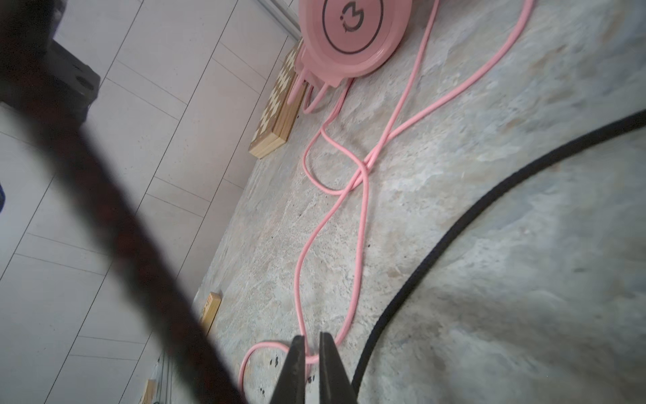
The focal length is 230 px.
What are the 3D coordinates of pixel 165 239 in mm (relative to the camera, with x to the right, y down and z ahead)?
(-322, 44, 501)

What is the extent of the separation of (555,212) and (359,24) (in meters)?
0.200

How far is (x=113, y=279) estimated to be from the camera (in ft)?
1.540

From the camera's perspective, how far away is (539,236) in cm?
8.9

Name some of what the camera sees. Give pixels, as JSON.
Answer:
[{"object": "black cable", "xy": [490, 195]}]

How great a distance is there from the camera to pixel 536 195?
0.310 ft

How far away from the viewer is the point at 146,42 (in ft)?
1.452

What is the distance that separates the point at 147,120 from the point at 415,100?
51.1 cm

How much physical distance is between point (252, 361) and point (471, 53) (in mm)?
288

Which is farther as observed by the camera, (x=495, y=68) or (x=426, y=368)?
(x=495, y=68)

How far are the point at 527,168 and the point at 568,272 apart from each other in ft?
0.144

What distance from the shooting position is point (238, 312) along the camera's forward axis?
0.939 feet

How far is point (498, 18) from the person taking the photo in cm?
14.1

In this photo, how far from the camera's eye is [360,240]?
0.508 feet

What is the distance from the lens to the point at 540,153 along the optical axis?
0.099 metres

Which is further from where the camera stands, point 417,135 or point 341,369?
point 417,135

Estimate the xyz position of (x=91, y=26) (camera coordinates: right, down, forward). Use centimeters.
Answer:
(-39.0, -31.9, 40.5)

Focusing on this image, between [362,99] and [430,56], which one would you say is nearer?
[430,56]
